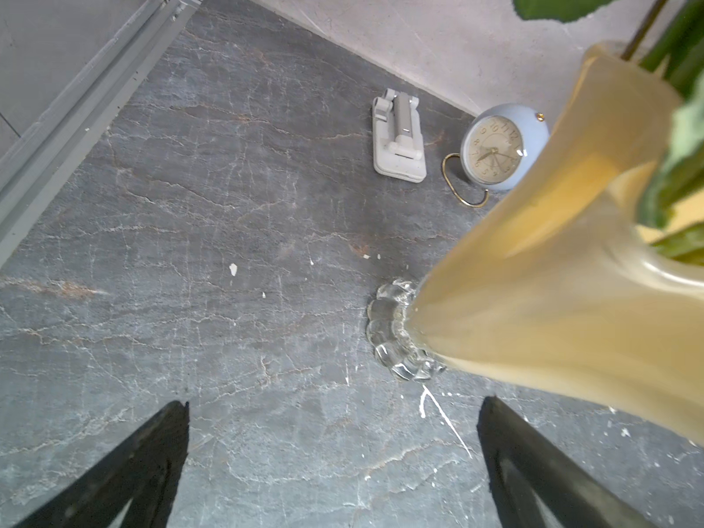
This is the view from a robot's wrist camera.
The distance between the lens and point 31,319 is one hundred ninety-one millimetres.
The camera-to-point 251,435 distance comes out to two hundred nineteen millimetres.
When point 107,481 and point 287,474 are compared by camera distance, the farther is point 287,474.
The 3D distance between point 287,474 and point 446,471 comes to one hundred thirty-seven millimetres.
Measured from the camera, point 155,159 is two hundred fifty-six millimetres away.
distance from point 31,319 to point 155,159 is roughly one hundred forty-eight millimetres
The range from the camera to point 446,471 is two hundred sixty-six millimetres.
